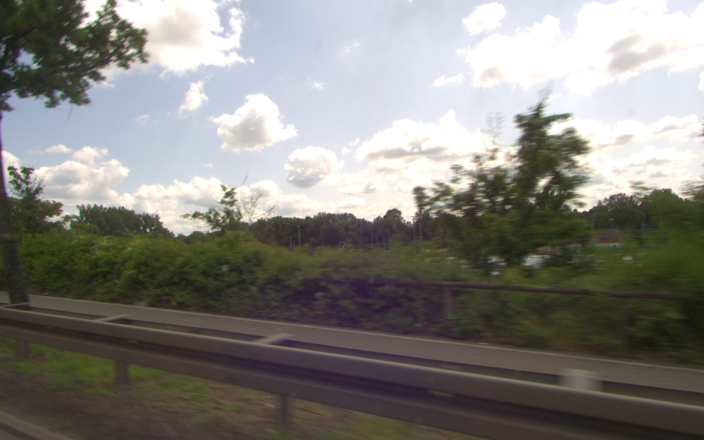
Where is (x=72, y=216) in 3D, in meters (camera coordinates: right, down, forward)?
(-14.34, -0.16, 22.31)

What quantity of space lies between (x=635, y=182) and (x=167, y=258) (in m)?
10.1

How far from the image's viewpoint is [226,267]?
9016mm

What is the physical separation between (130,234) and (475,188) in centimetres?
982

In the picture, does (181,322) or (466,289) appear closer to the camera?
(466,289)

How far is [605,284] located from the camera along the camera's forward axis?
602cm

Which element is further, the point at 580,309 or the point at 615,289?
the point at 580,309

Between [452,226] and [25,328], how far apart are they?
753cm

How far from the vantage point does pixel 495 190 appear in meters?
8.68

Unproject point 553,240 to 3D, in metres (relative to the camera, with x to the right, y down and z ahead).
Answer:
(3.57, 0.35, 7.56)

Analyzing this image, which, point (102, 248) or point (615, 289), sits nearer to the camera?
point (615, 289)

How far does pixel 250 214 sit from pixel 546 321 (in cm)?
1380

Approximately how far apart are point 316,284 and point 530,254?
4603mm

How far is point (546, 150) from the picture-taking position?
25.9 feet

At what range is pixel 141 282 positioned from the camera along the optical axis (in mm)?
10338

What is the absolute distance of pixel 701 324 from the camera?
5299mm

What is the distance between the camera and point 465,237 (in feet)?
34.0

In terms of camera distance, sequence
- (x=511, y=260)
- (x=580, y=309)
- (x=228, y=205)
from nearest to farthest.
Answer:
1. (x=580, y=309)
2. (x=511, y=260)
3. (x=228, y=205)

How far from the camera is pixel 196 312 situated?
8.81m

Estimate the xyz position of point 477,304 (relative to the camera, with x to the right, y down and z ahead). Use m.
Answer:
(1.90, 1.23, 6.42)

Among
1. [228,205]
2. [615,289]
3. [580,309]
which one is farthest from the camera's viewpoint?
[228,205]

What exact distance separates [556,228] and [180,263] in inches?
321

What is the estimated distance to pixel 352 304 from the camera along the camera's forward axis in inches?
285
